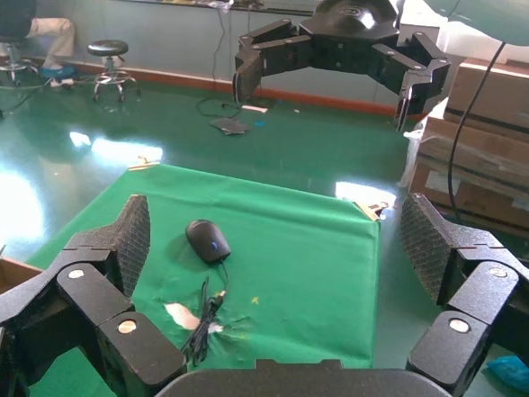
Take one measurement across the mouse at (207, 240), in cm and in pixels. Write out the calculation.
Actual size: about 6.1 cm
Edges: (193, 250), (221, 232)
Apparent size = sqrt((221 - 193)^2 + (250 - 232)^2) = 33 px
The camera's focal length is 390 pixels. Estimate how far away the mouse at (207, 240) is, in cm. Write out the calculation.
Depth = focal length * actual size / apparent size = 390 * 6.1 / 33 = 72.1 cm
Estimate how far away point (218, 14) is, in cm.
316.8
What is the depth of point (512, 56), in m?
1.682
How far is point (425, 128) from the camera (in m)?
1.826
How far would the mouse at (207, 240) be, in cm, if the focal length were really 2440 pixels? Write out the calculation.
Depth = focal length * actual size / apparent size = 2440 * 6.1 / 33 = 451.0 cm
